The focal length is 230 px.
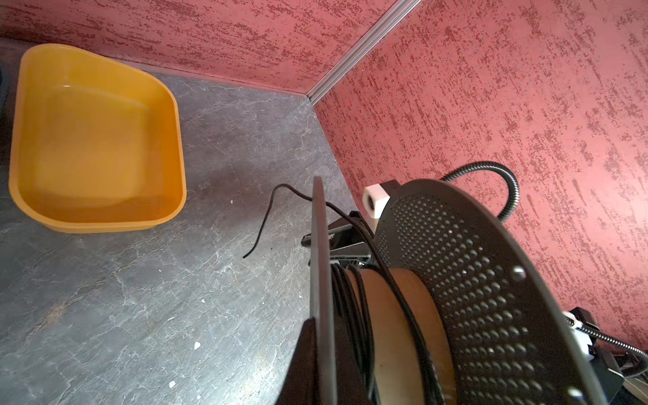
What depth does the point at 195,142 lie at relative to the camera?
0.465 meters

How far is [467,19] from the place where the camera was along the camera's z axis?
58.8 cm

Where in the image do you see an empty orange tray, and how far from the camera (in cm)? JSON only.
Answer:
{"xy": [98, 224], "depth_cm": 27.1}

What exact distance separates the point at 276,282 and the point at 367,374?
1.358 feet

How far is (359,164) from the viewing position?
0.854m

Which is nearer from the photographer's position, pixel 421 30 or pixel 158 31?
pixel 158 31

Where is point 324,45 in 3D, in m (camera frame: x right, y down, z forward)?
(0.010, -0.424, 0.663)

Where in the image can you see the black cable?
(350, 316)

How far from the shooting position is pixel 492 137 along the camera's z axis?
611 mm

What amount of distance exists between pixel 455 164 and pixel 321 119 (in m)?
0.499

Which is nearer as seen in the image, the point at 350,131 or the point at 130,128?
the point at 130,128

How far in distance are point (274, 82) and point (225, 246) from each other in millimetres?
515

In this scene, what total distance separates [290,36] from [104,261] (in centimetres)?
57.4

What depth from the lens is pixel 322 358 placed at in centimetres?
6.7

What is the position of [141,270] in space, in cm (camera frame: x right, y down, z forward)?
(-26.4, 9.5, 33.5)

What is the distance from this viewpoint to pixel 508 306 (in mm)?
78

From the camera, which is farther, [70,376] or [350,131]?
[350,131]

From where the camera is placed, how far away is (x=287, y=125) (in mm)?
697

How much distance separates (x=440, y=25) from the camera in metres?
0.624
